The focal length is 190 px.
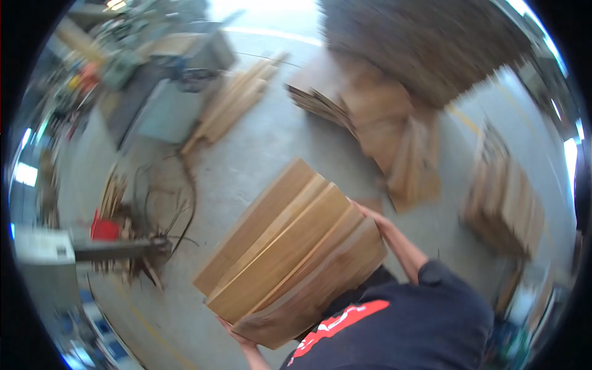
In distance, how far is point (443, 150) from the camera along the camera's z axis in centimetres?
109.1

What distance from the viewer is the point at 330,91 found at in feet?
3.436

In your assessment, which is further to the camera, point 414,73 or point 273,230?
point 414,73

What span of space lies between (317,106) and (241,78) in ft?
2.946

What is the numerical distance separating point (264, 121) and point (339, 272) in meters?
1.364

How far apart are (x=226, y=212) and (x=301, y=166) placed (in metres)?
1.131

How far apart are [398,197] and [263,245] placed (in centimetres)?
108.0

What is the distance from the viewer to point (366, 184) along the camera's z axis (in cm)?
146.3

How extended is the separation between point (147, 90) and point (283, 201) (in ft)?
3.205

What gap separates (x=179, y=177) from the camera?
1.511 metres

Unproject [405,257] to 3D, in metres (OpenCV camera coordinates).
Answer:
(0.271, 0.177, 0.407)

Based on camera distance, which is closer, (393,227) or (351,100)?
(393,227)

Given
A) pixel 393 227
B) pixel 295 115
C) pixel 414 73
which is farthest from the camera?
pixel 295 115

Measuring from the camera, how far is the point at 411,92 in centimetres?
101.9

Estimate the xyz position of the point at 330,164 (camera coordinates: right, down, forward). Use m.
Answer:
(0.245, -0.184, 1.497)

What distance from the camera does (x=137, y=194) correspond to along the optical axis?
1.499 metres

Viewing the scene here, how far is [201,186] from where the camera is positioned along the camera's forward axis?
4.854ft

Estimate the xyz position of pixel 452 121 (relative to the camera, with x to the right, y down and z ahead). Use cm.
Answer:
(113.4, -49.5, 99.6)

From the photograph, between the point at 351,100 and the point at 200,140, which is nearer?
the point at 351,100

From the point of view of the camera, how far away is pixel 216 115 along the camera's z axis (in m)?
1.501

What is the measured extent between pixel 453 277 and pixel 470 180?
1460 millimetres

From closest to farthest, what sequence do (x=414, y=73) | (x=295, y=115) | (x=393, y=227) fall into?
(x=393, y=227)
(x=414, y=73)
(x=295, y=115)

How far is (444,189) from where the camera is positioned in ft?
3.819
